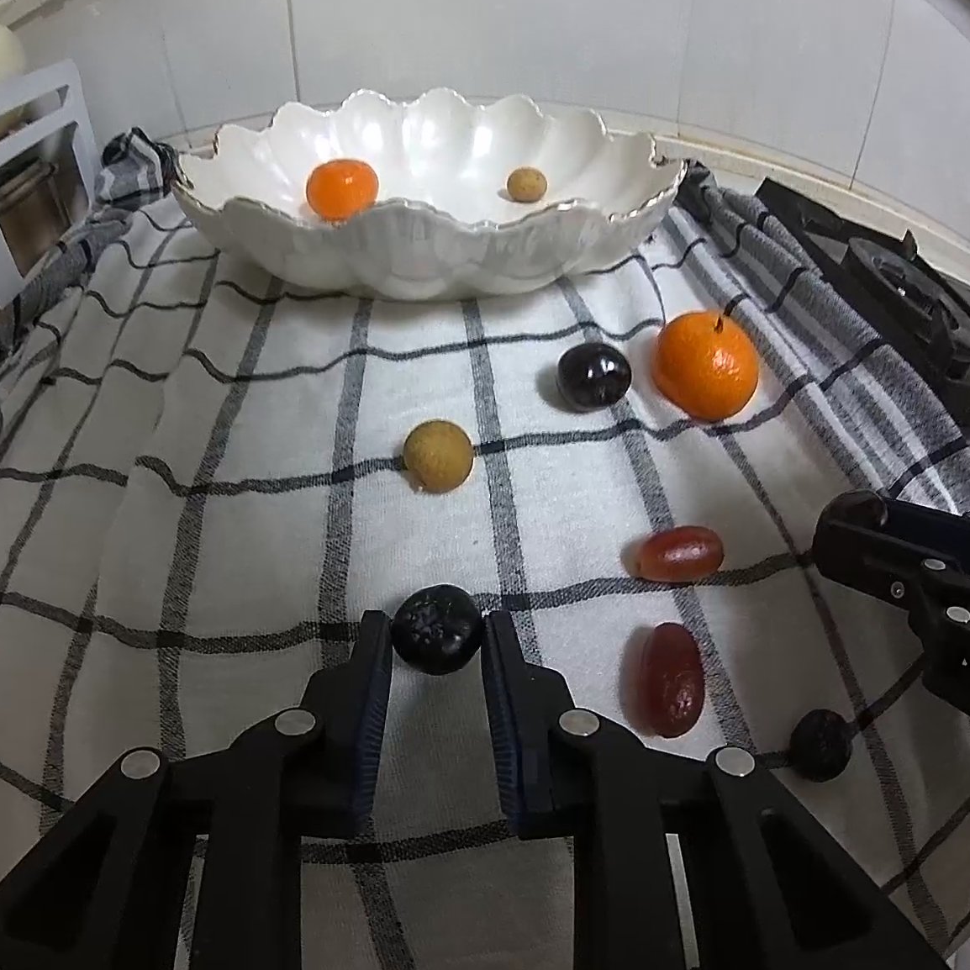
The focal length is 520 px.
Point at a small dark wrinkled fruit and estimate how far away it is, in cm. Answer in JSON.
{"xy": [437, 636], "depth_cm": 11.4}
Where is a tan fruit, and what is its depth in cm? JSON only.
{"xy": [526, 182], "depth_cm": 28.6}
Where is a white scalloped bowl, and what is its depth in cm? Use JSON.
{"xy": [442, 260], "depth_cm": 17.9}
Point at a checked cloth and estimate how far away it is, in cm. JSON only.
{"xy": [239, 444], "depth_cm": 18.2}
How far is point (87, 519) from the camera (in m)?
0.16
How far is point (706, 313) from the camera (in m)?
0.18
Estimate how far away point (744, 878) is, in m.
0.04
